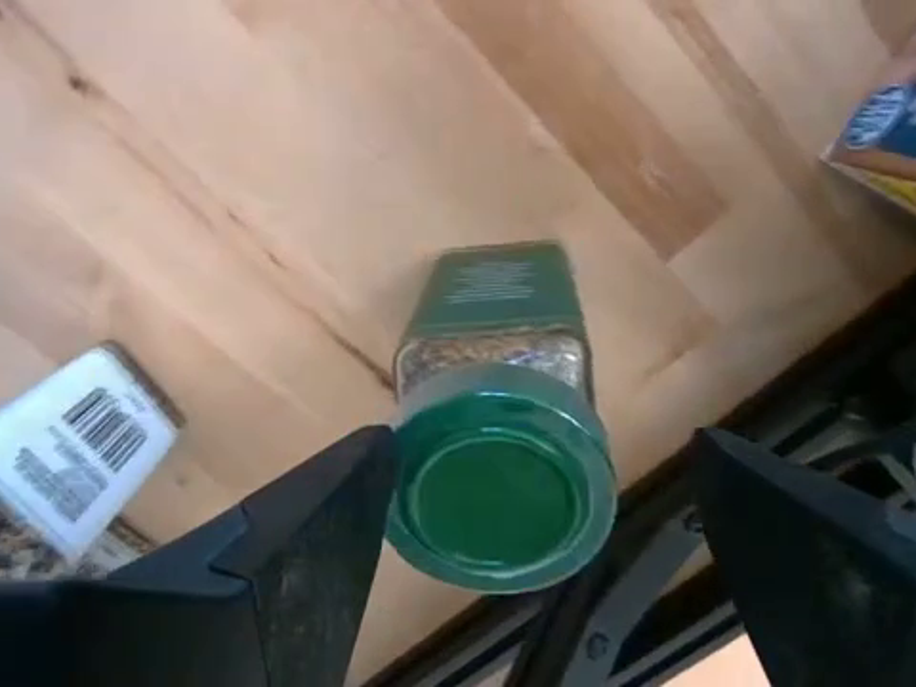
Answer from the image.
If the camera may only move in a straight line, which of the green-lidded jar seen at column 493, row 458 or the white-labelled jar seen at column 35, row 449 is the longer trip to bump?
the white-labelled jar
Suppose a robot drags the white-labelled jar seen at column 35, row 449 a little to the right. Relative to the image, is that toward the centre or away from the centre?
toward the centre
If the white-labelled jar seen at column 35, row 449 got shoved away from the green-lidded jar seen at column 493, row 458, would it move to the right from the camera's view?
no
